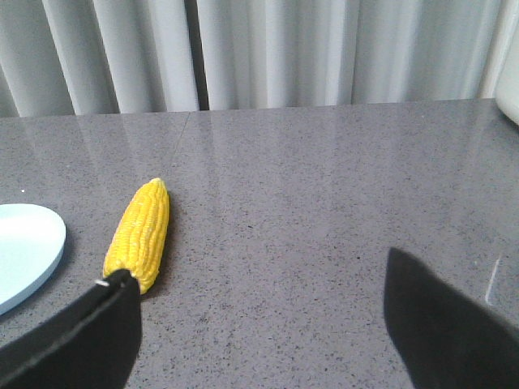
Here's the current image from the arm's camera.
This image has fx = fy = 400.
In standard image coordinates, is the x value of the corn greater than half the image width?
No
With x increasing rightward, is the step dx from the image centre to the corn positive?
No
